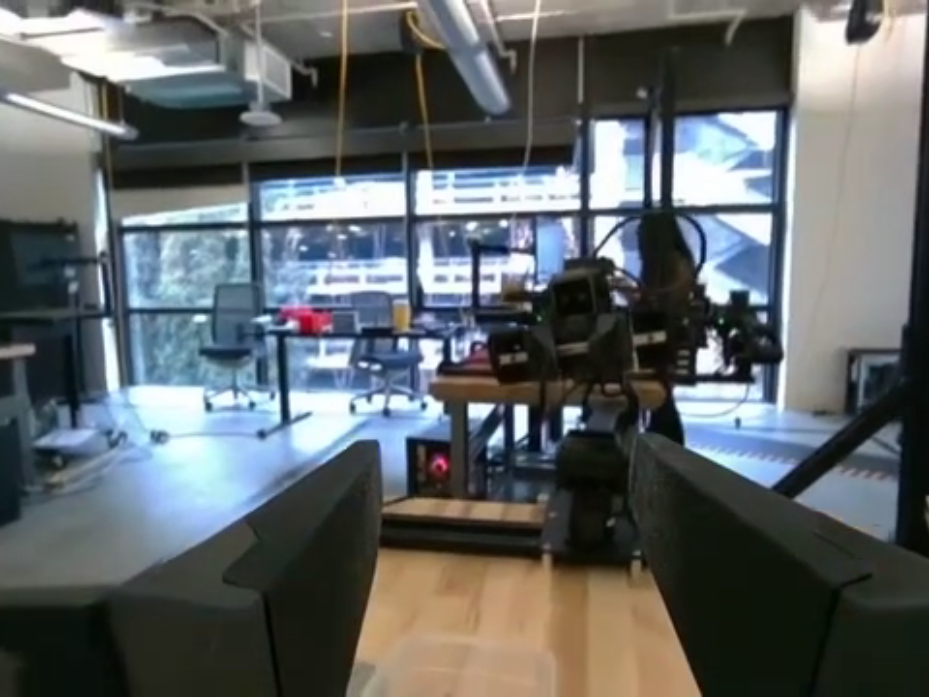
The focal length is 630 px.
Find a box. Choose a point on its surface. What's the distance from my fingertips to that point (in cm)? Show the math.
Where the fingertips would meet: pixel (504, 465), depth: about 11.0 cm
Box: pixel (436, 666), depth: about 57.2 cm
Forward = object depth - fingertip depth = 57.2 - 11.0 = 46.2 cm
Right of the fingertips: about -1.9 cm
Down from the fingertips: about 26.7 cm
Total distance = sqrt(forward^2 + right^2 + down^2) = sqrt(46.2^2 + (-1.9)^2 + 26.7^2) = 53.4 cm
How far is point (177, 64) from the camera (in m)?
4.490
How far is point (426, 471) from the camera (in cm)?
270.3
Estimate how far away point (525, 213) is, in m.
4.788
